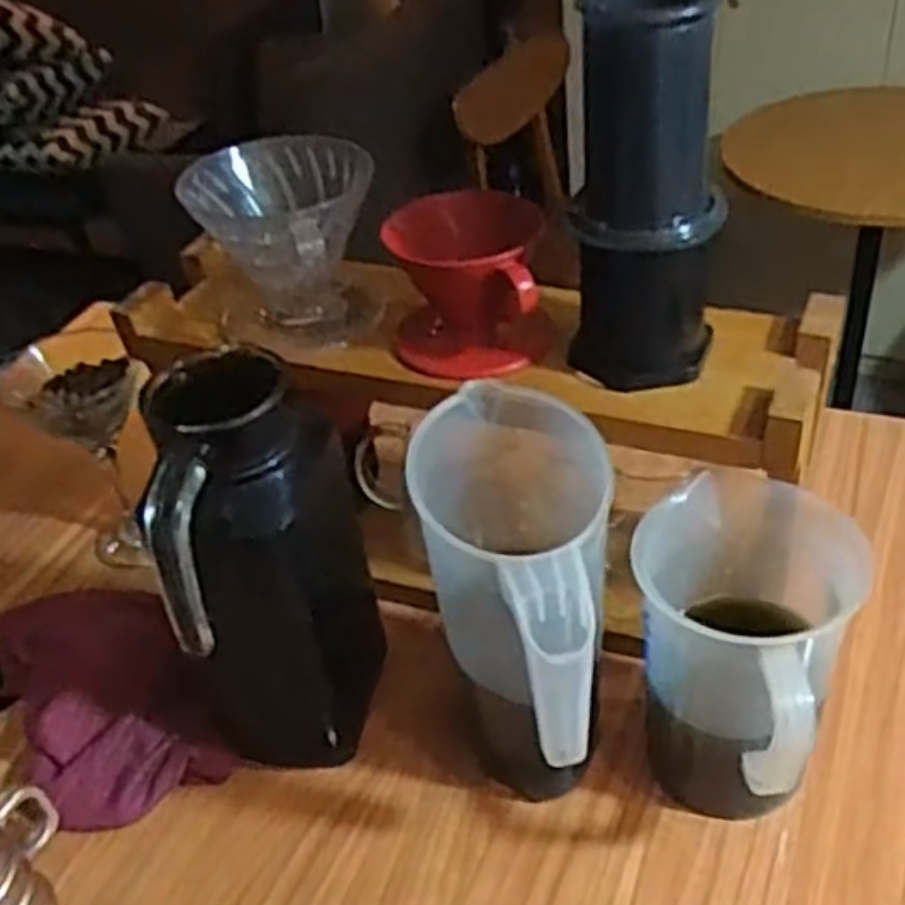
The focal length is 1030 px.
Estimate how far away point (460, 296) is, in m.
0.553
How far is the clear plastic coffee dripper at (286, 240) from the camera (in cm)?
64.3
